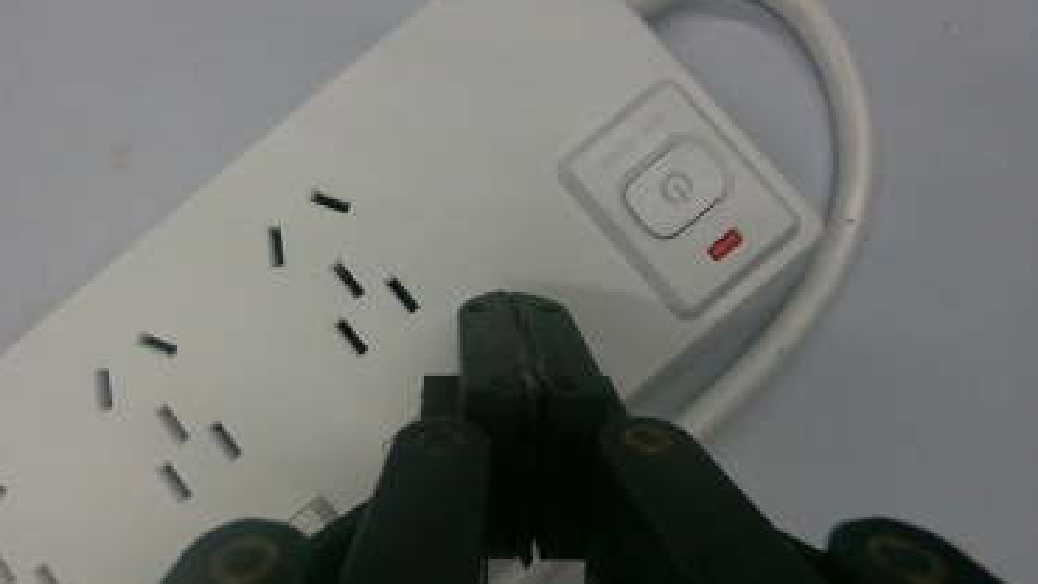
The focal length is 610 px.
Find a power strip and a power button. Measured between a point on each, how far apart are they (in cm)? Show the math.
Power strip: at (517, 158), depth ≈ 11.7 cm
Power button: at (674, 189), depth ≈ 11.2 cm
Difference across the image ≈ 2.9 cm
Depth difference = 11.7 - 11.2 = 0.5 cm
Straight-line distance = √(difference across the image² + depth difference²) = √(2.9² + 0.5²) = 2.9 cm
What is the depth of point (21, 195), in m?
0.151
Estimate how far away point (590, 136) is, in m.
0.116
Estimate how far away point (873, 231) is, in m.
0.136
